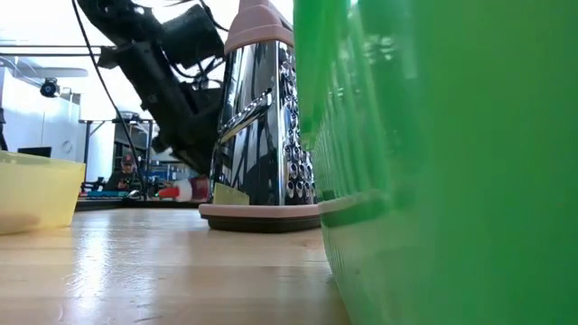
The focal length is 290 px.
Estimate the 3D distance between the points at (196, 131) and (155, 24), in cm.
16.2
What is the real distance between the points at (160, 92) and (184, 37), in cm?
7.4
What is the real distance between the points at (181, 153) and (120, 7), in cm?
18.7
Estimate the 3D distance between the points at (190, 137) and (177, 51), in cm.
11.9
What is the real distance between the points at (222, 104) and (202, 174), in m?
0.126
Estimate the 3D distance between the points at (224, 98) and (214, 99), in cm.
1.5
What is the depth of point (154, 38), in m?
0.367
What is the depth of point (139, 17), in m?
0.352
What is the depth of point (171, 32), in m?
0.361
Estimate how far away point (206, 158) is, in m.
0.407
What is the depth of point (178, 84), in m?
0.385
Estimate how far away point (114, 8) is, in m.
0.354
